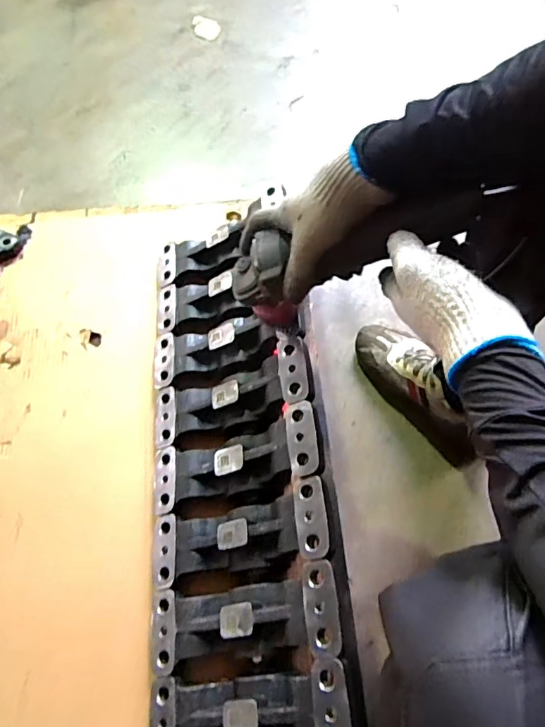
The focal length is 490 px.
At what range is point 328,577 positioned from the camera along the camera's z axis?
455mm

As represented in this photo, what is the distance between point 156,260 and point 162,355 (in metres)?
0.167

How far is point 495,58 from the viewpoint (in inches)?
45.74

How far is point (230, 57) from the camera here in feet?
3.763

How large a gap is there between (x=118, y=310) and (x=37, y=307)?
0.385 ft

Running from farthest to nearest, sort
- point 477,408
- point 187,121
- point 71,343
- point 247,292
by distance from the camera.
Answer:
point 187,121, point 71,343, point 247,292, point 477,408

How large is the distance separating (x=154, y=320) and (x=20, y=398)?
205 millimetres

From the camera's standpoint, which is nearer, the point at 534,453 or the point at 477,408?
the point at 534,453

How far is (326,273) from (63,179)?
72.2 cm

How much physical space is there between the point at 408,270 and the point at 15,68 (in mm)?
1169

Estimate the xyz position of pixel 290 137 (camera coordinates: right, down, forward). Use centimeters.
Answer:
(4.5, -48.4, 106.3)

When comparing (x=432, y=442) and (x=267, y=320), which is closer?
(x=267, y=320)

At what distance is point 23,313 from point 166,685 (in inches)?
20.79

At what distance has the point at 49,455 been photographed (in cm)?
65.4

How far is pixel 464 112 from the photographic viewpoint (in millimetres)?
362

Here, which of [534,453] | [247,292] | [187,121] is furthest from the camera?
[187,121]

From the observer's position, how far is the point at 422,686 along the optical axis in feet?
0.779

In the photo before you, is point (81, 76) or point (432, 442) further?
point (81, 76)

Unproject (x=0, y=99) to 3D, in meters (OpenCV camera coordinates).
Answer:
(-0.571, -0.558, 1.099)

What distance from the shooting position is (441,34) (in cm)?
118.2

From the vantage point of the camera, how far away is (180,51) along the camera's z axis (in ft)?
3.757

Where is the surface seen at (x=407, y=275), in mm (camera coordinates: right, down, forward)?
(102, -65, 356)

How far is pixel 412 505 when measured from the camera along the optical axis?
716 millimetres
